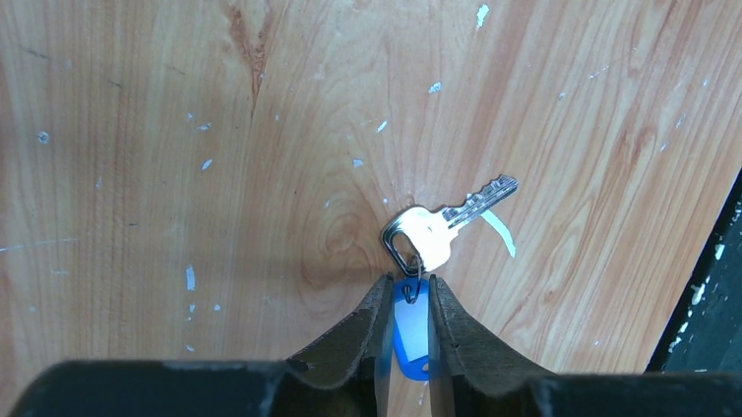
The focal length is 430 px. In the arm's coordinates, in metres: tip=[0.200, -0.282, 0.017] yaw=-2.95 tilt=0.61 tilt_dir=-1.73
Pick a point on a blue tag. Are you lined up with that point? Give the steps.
Blue tag: pixel (408, 313)
Going straight down, the gripper lands at: (406, 275)
Offset right in the picture ≈ 0.001 m
Offset up in the picture ≈ -0.015 m
Picture right, in the arm's axes = (cos(yaw), sin(yaw)) = (cos(-2.95), sin(-2.95)) = (-0.982, -0.190)
Picture up, in the arm's axes = (-sin(yaw), cos(yaw)) = (0.190, -0.982)
Move = offset right × picture right + offset up × picture up = 0.001 × (-0.982, -0.190) + (-0.015) × (0.190, -0.982) = (-0.004, 0.015) m
Goal = tip + move = (0.200, -0.282) + (-0.004, 0.015) = (0.196, -0.267) m
Distance to move = √((-0.004)² + 0.015²) = 0.016 m
Lined up (within 0.02 m)? 0.016 < 0.02, so yes
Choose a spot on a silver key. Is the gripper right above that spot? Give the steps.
Silver key: pixel (429, 227)
Going straight down, the gripper lands at: (406, 275)
Offset right in the picture ≈ 0.009 m
Offset up in the picture ≈ 0.018 m
Picture right, in the arm's axes = (cos(yaw), sin(yaw)) = (cos(-2.95), sin(-2.95)) = (-0.982, -0.190)
Picture up, in the arm's axes = (-sin(yaw), cos(yaw)) = (0.190, -0.982)
Move = offset right × picture right + offset up × picture up = 0.009 × (-0.982, -0.190) + 0.018 × (0.190, -0.982) = (-0.005, -0.019) m
Goal = tip + move = (0.200, -0.282) + (-0.005, -0.019) = (0.195, -0.301) m
Distance to move = √((-0.005)² + (-0.019)²) = 0.01965 m
Lined up (within 0.02 m)? 0.01965 < 0.02, so yes
